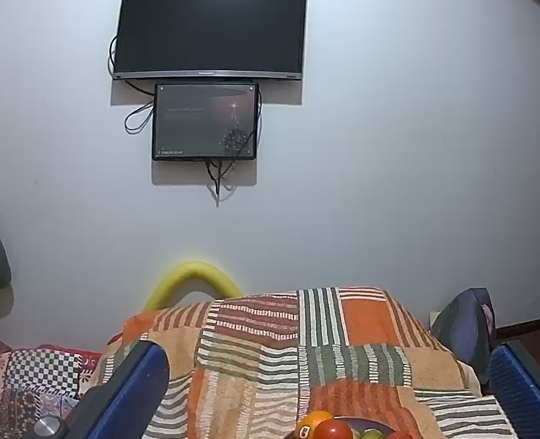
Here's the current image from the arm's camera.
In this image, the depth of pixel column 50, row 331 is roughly 1.51 metres.
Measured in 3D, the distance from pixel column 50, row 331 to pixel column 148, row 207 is 0.75 metres.
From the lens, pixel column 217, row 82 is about 1.38 metres away.
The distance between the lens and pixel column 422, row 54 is 1.51 metres.
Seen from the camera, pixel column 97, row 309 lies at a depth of 1.52 metres.
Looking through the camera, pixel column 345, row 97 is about 1.51 metres away.
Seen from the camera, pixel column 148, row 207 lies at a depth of 1.49 metres.
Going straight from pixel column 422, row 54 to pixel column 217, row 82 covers 0.89 metres.
